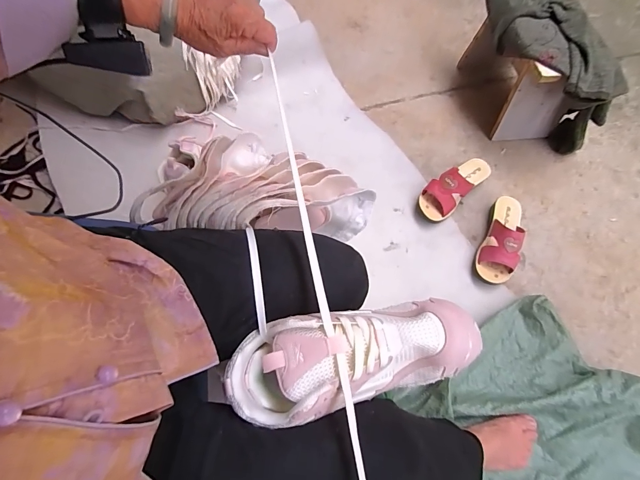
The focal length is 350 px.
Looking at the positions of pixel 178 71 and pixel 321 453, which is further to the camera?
pixel 178 71

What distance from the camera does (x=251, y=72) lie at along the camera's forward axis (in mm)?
978

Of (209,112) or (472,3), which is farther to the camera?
(472,3)

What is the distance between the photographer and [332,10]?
1.138m

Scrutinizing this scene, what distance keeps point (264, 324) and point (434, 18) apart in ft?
4.046

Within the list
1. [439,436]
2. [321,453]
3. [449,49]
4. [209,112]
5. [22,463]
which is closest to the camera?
[22,463]

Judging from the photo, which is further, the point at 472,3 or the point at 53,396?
the point at 472,3

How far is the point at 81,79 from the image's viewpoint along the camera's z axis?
78.9 centimetres

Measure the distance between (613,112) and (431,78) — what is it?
1.720ft

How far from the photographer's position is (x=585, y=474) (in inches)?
24.13

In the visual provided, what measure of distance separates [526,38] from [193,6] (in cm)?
75.0

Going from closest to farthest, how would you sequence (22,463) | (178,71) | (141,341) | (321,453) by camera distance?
(22,463) < (141,341) < (321,453) < (178,71)

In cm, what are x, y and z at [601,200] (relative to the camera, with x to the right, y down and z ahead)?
(71.6, -10.0, 88.3)

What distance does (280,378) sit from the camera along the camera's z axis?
327 millimetres

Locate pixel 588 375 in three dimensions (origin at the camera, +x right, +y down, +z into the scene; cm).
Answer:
(52.0, 26.2, 67.1)

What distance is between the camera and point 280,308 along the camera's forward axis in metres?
0.371

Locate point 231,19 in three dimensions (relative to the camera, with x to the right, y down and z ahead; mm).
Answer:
(-87, -216, 340)

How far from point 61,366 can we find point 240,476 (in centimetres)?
18.9

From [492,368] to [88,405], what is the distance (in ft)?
2.346

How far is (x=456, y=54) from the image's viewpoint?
1066 millimetres

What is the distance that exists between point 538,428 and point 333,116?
85.2 centimetres

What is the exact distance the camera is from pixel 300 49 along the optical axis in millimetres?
1005

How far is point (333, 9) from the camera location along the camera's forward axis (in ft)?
3.742
